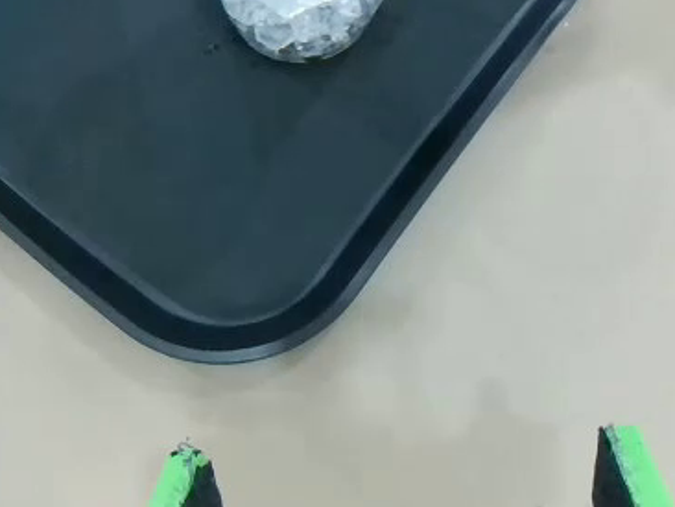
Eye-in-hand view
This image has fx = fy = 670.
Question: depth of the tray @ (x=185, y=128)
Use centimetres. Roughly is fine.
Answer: about 26 cm

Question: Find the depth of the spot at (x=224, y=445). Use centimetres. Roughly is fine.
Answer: about 24 cm

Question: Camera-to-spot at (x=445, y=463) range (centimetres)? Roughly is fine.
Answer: about 24 cm

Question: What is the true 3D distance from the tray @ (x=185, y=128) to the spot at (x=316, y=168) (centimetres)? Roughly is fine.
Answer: about 6 cm

